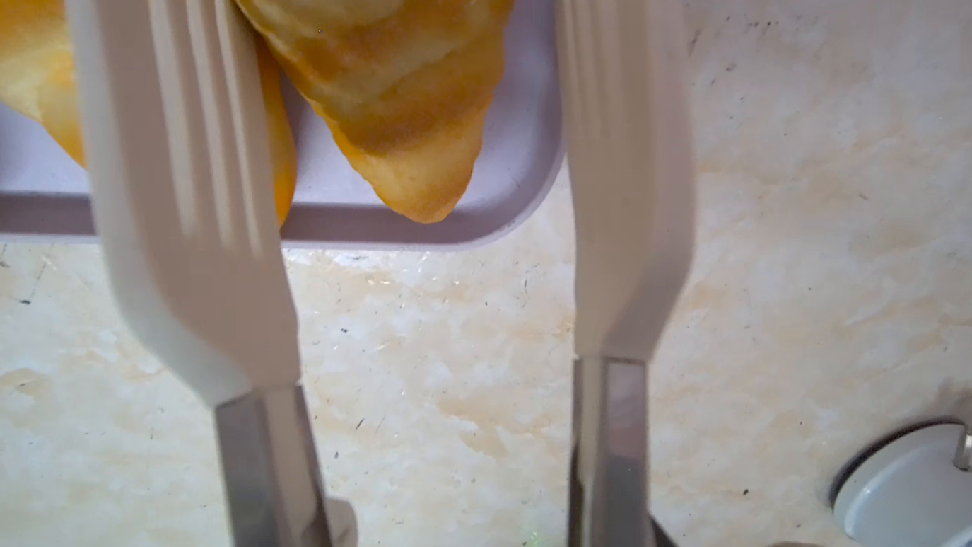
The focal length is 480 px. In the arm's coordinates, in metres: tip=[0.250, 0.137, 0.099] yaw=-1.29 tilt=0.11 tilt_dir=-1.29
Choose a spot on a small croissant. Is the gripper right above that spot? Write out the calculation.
Small croissant: pixel (371, 6)
Where the gripper would land: (415, 263)
Gap right in the image ~ -0.009 m
Gap up in the image ~ 0.084 m
Image right, in the arm's axes = (cos(yaw), sin(yaw)) = (cos(-1.29), sin(-1.29)) = (0.277, -0.961)
Image up, in the arm's axes = (-sin(yaw), cos(yaw)) = (0.961, 0.277)
Move = gap right * image right + gap up * image up = -0.009 * (0.277, -0.961) + 0.084 * (0.961, 0.277) = (0.078, 0.032) m
Goal = tip + move = (0.250, 0.137) + (0.078, 0.032) = (0.328, 0.169) m
Length of the move = sqrt(0.078**2 + 0.032**2) = 0.084 m
Lined up (within 0.02 m)? 0.084 >= 0.02, so no
